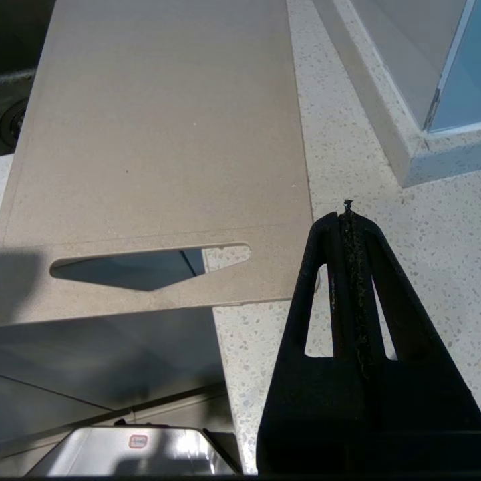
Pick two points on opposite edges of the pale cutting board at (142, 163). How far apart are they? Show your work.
Actual size ≈ 24.7 cm
Edges: (13, 163), (304, 163)
Size in pixels = 304 - 13 = 291 px
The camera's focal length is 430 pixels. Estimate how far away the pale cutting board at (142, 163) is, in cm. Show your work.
Depth = focal length · actual size / size in pixels = 430 · 24.7 / 291 = 36.5 cm
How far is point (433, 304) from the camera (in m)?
0.304
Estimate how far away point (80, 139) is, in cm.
37.4
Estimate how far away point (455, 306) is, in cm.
30.3
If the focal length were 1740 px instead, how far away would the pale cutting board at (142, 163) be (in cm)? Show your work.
Depth = focal length · actual size / size in pixels = 1740 · 24.7 / 291 = 147.7 cm
